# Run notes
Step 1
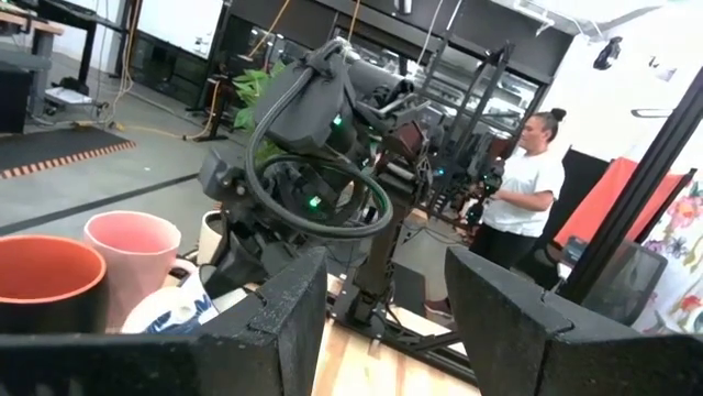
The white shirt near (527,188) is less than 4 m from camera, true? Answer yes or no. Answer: yes
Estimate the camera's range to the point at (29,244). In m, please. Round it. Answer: 0.3 m
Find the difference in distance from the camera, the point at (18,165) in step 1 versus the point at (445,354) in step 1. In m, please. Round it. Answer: 1.5 m
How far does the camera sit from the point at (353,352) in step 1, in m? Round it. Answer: 0.8 m
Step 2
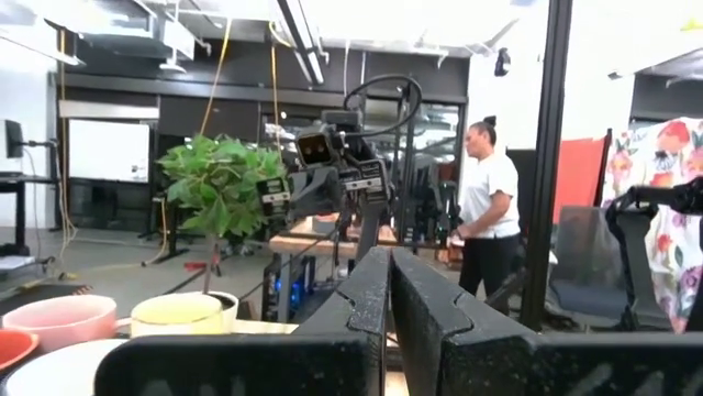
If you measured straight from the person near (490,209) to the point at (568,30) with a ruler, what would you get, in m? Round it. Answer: 1.8 m
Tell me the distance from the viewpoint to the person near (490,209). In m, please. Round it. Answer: 2.4 m
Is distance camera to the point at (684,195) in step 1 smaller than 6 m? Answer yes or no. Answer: yes
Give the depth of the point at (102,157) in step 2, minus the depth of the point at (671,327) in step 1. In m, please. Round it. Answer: 2.3 m
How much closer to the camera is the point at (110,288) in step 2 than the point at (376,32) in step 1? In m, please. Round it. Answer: 1.4 m
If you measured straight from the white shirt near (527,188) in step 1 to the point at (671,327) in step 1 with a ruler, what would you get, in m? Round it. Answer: 1.4 m
